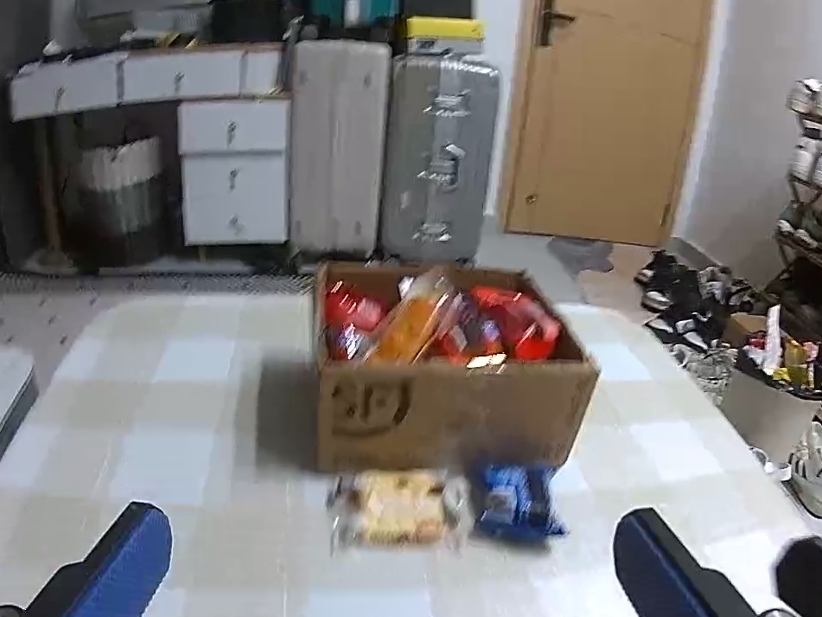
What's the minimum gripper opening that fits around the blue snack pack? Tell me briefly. 5.9 centimeters or so.
